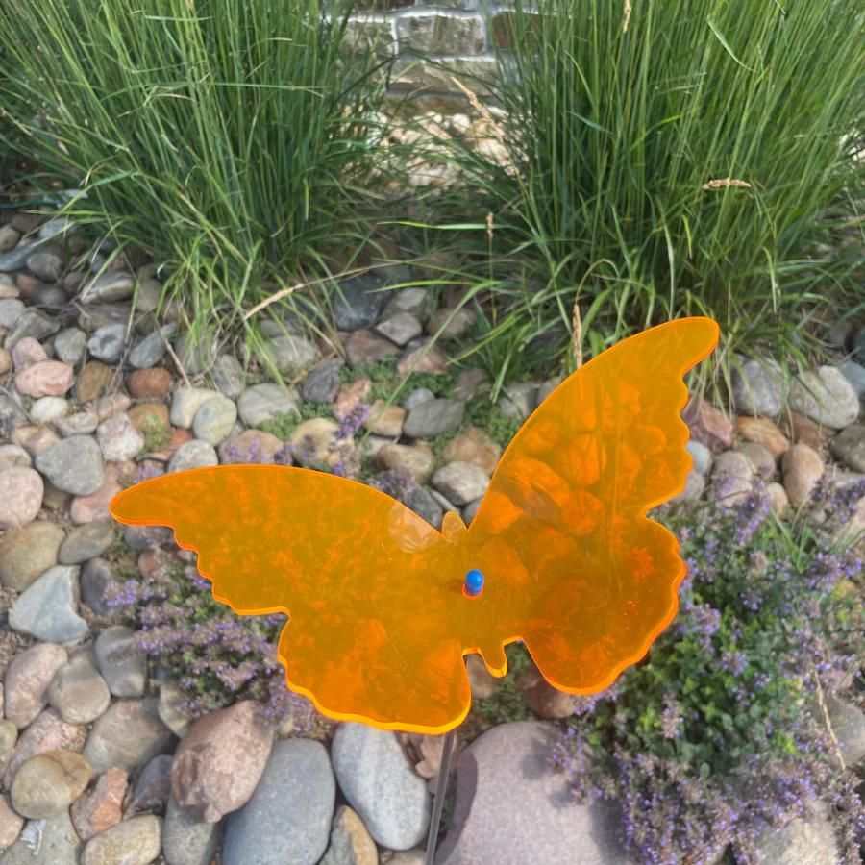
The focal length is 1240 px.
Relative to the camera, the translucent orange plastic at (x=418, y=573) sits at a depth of 57.2 centimetres.
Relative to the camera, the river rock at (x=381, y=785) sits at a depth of 68.3 centimetres.
